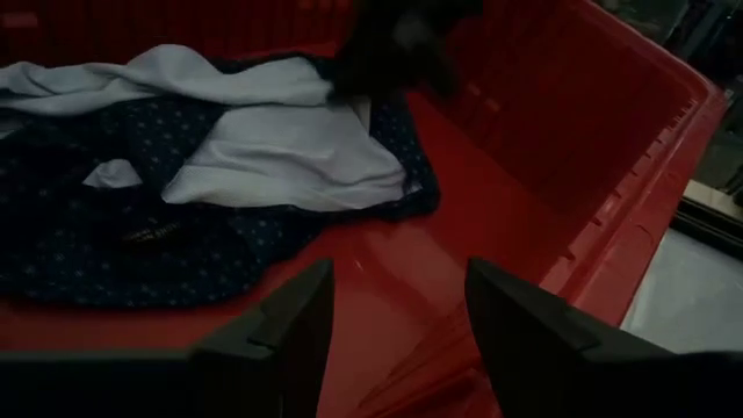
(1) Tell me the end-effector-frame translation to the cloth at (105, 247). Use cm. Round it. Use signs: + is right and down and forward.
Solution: -15, 3, 8
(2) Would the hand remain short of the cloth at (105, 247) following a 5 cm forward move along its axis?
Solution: yep
